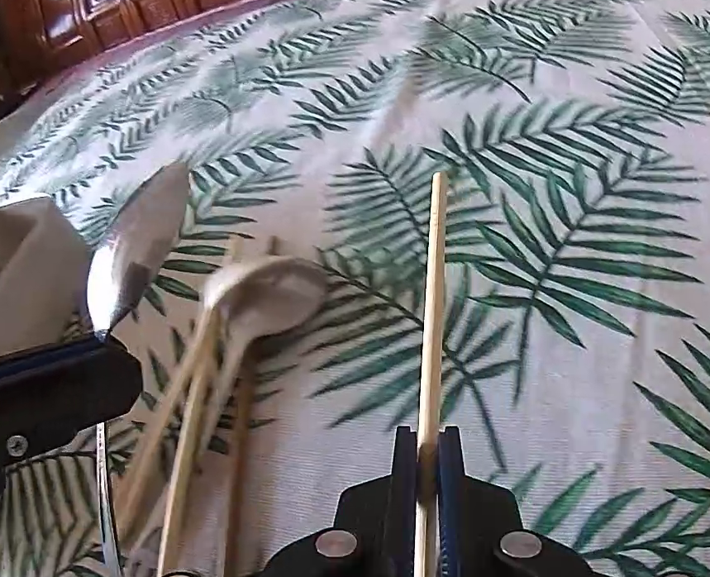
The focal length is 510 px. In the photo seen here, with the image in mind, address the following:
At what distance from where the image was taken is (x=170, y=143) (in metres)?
0.375

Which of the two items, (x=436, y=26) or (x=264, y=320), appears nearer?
(x=264, y=320)

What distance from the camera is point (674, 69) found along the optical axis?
0.258m

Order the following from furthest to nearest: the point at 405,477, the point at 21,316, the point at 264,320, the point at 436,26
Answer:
the point at 436,26 → the point at 21,316 → the point at 264,320 → the point at 405,477

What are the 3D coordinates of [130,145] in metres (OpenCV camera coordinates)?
(-0.198, -0.125, 0.402)

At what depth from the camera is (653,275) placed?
0.170m

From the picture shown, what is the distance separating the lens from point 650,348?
0.152m

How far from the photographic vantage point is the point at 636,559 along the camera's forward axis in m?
0.111

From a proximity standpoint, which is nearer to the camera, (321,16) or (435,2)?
(435,2)

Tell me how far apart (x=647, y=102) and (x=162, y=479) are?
30.6cm

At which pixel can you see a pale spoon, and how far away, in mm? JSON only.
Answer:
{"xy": [272, 290], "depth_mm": 206}

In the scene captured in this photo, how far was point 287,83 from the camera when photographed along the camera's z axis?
0.376 m

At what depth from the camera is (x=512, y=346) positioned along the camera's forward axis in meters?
0.170

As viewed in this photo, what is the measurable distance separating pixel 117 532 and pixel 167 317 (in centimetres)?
10.7

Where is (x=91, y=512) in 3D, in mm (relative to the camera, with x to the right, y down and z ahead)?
(-114, 90, 178)

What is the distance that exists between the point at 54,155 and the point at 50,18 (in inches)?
58.88

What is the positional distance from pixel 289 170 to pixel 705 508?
0.850ft

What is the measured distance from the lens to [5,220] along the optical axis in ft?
0.981
